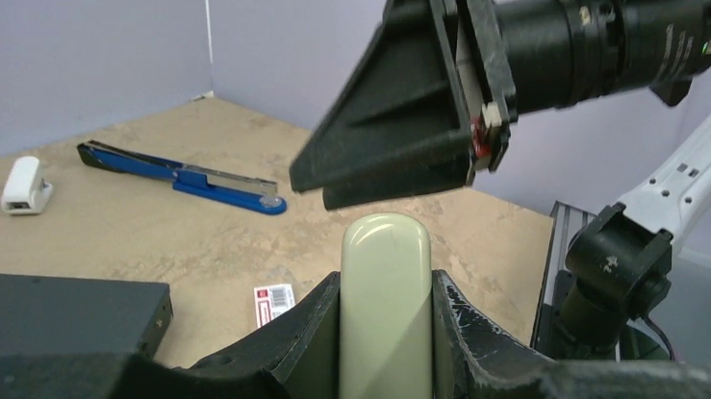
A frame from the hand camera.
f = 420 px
> How long is the white casing at pixel (27, 190), as best you can tell?
64 mm
